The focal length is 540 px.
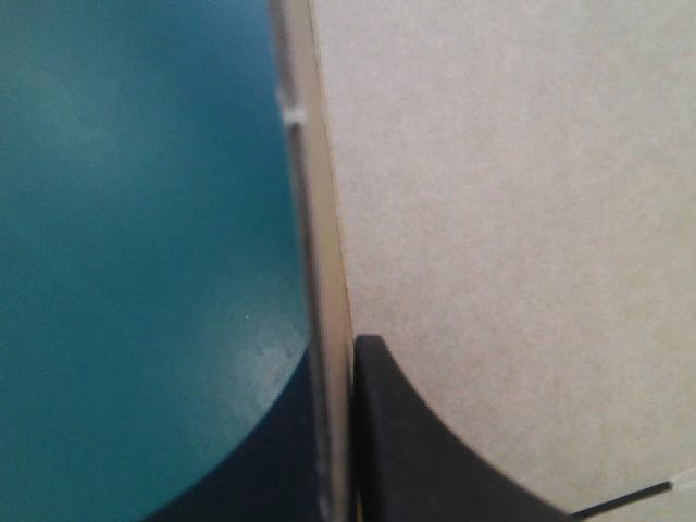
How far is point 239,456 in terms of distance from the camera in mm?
73

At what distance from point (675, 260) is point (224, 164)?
0.179 meters

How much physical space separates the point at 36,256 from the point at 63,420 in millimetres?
74

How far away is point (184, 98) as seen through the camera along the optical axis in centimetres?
21.9

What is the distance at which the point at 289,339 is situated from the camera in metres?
0.225

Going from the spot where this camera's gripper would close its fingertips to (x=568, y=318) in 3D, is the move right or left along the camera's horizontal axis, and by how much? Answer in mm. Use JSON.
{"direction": "right", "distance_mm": 86}

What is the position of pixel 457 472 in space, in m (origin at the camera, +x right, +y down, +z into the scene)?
(0.014, 0.030, 0.068)

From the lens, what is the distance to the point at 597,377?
0.213 m

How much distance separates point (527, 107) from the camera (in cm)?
20.5

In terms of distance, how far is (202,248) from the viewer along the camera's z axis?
0.225 metres

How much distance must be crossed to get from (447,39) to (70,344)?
203mm

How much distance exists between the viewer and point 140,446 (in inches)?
9.36

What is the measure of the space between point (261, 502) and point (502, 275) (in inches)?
6.64

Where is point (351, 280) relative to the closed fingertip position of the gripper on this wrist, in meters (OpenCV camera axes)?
(0.002, -0.013, 0.101)

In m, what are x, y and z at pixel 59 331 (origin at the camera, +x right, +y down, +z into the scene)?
(-0.124, 0.042, 0.237)

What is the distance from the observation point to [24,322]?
0.239 m

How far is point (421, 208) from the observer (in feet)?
0.702

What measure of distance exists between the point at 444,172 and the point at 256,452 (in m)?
0.157

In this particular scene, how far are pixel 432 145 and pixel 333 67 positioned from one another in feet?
0.161

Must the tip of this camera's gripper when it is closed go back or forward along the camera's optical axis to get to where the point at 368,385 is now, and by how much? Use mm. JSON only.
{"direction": "back", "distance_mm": 27}

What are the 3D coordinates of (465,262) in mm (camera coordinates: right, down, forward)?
(49, 11, 214)

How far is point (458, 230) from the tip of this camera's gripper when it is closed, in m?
0.108
